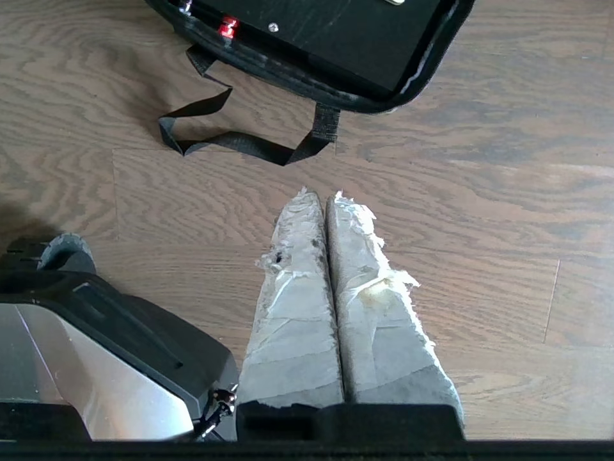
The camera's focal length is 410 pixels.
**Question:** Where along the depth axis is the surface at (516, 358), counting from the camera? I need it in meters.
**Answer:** 0.619

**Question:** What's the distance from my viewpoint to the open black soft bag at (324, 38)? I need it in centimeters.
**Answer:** 38.1

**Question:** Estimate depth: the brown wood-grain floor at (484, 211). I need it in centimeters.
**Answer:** 56.7

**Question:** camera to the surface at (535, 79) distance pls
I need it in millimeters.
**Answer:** 528

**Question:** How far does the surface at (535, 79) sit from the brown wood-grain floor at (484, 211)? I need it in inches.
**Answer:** 6.9

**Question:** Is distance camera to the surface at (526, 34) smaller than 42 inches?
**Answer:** yes

